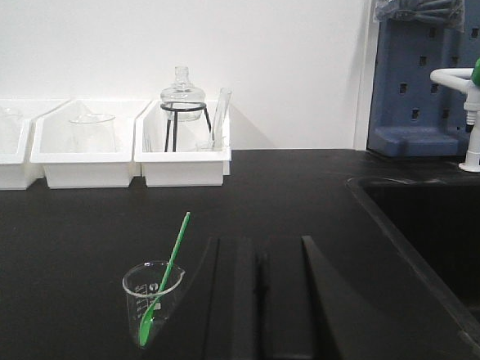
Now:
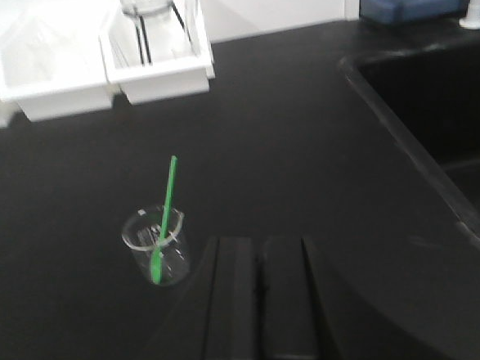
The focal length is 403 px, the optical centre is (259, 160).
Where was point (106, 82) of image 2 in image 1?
[131, 160]
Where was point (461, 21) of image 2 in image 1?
[461, 165]
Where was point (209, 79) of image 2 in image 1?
[224, 175]
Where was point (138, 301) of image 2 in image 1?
[118, 358]
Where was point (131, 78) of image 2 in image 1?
[154, 161]
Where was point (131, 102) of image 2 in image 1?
[147, 184]
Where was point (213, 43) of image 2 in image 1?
[233, 150]
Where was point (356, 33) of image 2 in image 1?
[363, 161]
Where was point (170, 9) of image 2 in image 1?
[202, 111]
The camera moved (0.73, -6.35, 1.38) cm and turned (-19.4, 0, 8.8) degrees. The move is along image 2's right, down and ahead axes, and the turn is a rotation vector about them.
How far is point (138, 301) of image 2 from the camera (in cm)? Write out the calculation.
Match in image 1: (118, 358)
Lens distortion: small
Without the rotation = (118, 358) rotated by (19.4, 0, -8.8) degrees = (151, 225)
Shift in y = 225 − 301 = -76 px
Pixels from centre = 225 − 160 = 65 px
Depth = (focal length × move down − pixels from centre × move ahead) ÷ shift = (403 × (-6.35) − 65 × 1.38) ÷ (-76) = (-2559.05 − 89.7) ÷ (-76) = -2648.75 ÷ (-76) = 34.9 cm
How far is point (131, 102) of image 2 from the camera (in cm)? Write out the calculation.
Match in image 1: (147, 184)
Lens distortion: small
Without the rotation = (147, 184) rotated by (19.4, 0, -8.8) degrees = (138, 63)
Shift in y = 63 − 102 = -39 px
Pixels from centre = 63 − 160 = -97 px
Depth = (focal length × move down − pixels from centre × move ahead) ÷ shift = (403 × (-6.35) − (-97) × 1.38) ÷ (-39) = (-2559.05 − (-133.86)) ÷ (-39) = -2425.19 ÷ (-39) = 62.2 cm
